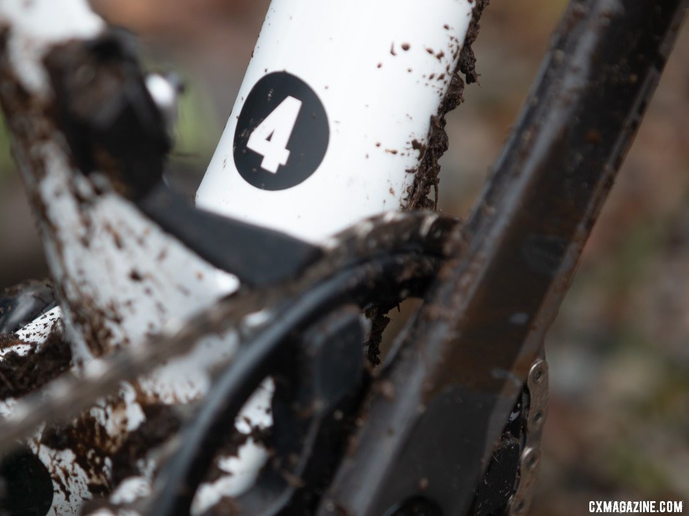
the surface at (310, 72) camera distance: 0.313 m
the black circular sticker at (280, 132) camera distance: 0.314 m
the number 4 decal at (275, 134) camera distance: 0.315 m
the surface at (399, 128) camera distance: 0.312 m
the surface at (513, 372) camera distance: 0.290 m
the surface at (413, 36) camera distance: 0.311 m
